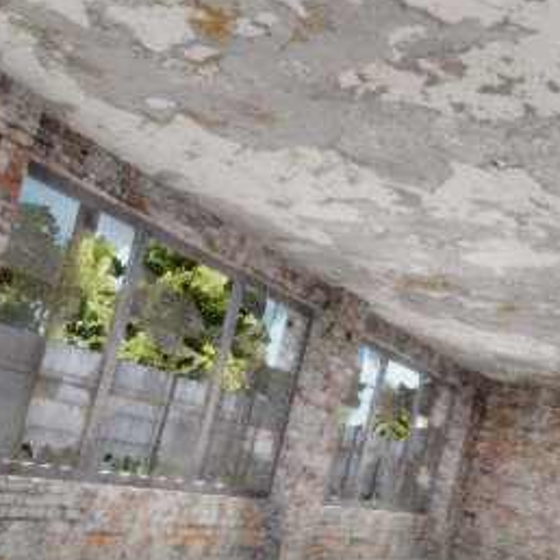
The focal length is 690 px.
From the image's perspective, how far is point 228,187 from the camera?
5573mm

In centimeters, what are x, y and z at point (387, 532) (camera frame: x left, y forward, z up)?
(-157, 957, -371)

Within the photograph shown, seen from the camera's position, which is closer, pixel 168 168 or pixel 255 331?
pixel 168 168

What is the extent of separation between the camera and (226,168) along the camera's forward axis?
5.17m

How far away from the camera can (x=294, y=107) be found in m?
3.98

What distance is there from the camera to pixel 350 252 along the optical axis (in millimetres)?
6412

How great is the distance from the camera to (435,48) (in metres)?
3.10

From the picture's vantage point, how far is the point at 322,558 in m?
8.24

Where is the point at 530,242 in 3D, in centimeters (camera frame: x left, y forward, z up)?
(-178, 492, 24)

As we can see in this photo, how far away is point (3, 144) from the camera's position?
464 centimetres

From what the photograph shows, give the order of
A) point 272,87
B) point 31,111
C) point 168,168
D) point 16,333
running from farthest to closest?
point 16,333 → point 168,168 → point 31,111 → point 272,87

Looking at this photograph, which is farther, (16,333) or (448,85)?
(16,333)

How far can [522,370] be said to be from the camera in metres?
10.0

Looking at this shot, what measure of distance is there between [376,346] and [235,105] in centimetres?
550

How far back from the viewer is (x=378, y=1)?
2.91 metres

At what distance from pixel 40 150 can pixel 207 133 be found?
124 cm

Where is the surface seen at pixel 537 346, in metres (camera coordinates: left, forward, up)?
(-3.10, 8.16, -0.83)

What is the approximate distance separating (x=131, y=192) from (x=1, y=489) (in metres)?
2.43

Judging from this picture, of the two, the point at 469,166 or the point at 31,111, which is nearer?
the point at 469,166

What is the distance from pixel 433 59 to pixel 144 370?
2289cm

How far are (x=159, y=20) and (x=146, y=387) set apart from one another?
22624 millimetres

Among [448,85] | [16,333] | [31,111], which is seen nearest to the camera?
[448,85]

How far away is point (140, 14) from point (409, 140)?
148cm
